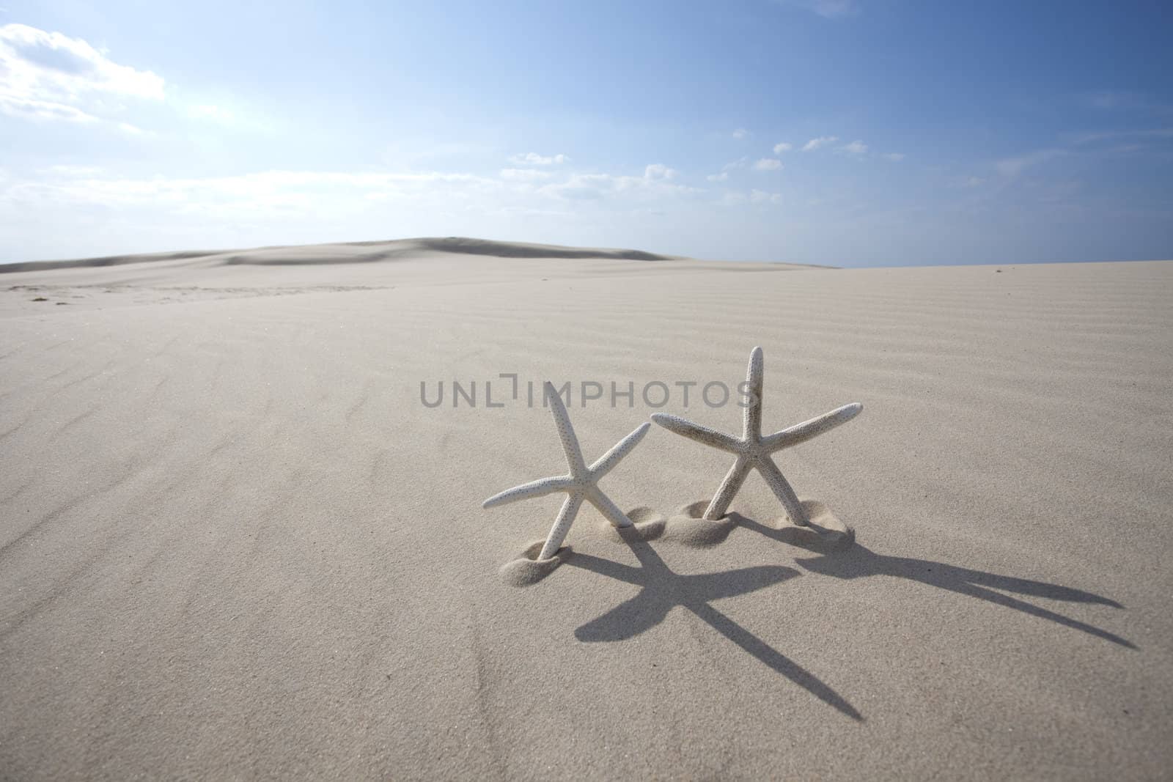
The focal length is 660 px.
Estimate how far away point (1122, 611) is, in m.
0.341
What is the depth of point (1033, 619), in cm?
34.5
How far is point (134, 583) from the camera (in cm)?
42.0
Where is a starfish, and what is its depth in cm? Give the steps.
Location: (758, 445)
Edge pixels: (652, 420), (859, 412)
Size in pixels = √((859 − 652)² + (420 − 412)²) = 207 px
Actual size ≈ 13.5 cm
Distance from the camera = focal length × actual size ÷ size in pixels = 660 × 13.5 ÷ 207 = 43.0 cm
